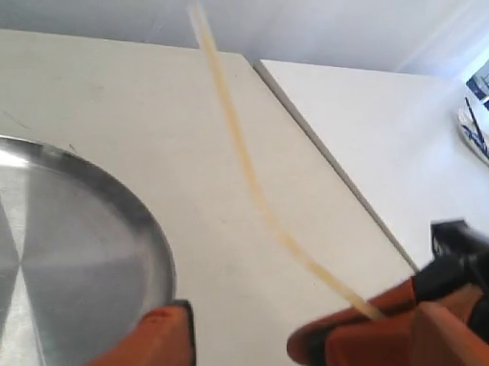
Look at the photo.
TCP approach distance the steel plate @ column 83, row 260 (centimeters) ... 28.2
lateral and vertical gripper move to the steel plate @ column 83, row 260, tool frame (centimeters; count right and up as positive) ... -19.7, -12.1
